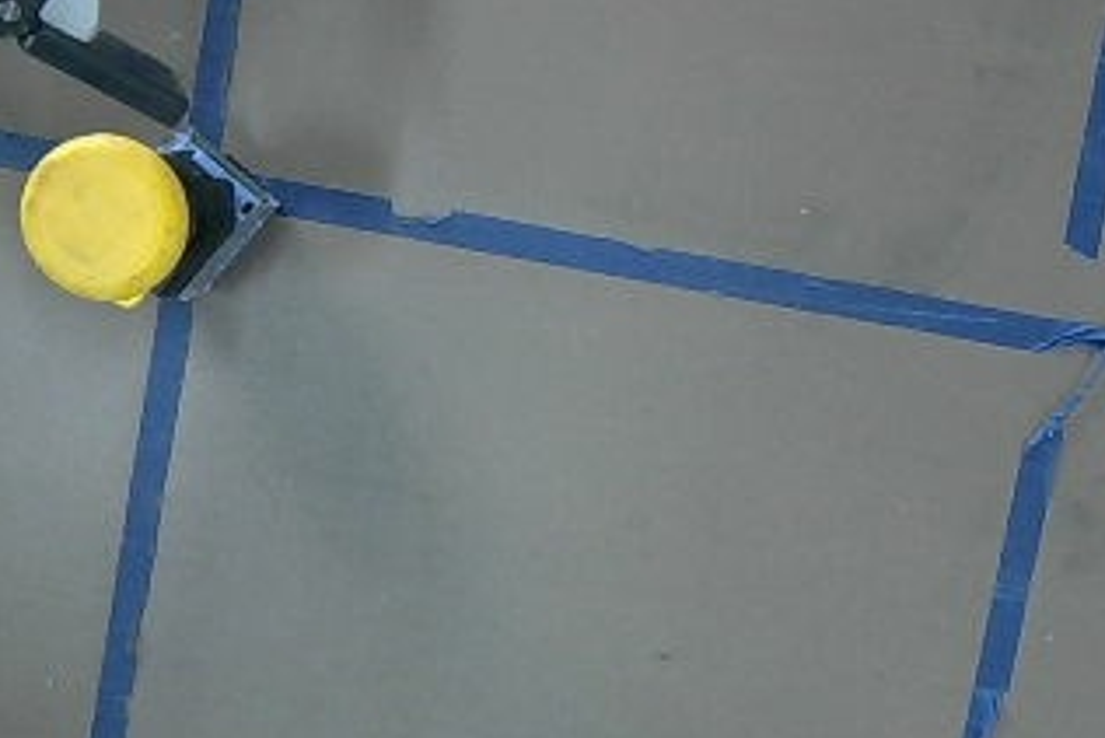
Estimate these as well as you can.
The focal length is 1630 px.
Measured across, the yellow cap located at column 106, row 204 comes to 4 cm.
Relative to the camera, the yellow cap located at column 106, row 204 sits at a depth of 38 cm.
